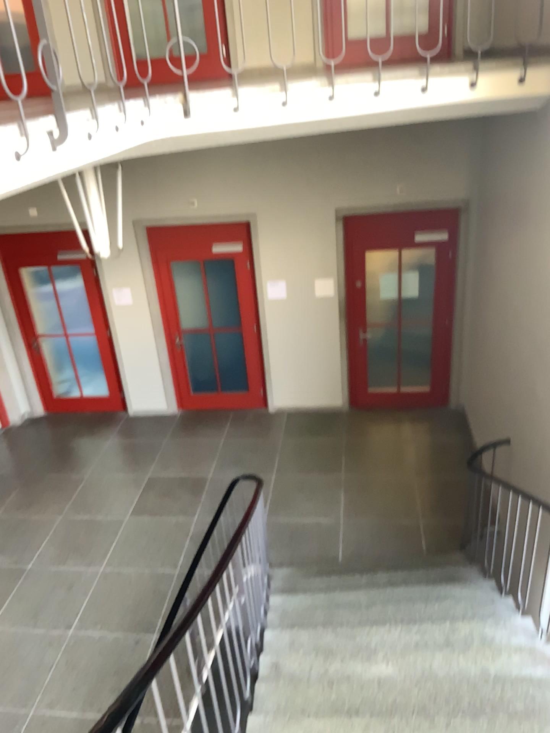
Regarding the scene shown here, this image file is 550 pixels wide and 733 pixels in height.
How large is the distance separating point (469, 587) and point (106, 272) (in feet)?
12.0

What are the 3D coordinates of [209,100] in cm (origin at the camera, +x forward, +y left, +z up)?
(350, 38, 150)

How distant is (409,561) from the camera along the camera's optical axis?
500 cm

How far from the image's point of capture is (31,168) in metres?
2.41

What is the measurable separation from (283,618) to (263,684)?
3.02 feet

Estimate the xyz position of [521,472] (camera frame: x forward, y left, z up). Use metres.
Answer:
(4.08, -1.62, -0.71)

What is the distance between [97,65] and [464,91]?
86.7 inches

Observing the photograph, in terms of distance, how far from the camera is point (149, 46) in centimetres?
320

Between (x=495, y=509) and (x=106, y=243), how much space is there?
3.26 meters

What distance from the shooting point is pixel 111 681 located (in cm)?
437

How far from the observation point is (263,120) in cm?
359

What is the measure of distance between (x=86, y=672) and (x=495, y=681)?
111 inches

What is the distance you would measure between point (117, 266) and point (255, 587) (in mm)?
2848

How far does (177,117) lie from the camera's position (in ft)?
11.0

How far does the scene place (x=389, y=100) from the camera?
373 cm

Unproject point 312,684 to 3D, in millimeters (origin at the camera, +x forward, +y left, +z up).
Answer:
(3133, -183, -1624)

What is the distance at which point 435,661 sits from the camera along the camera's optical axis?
3.35 m

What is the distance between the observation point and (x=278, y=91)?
3.59 m
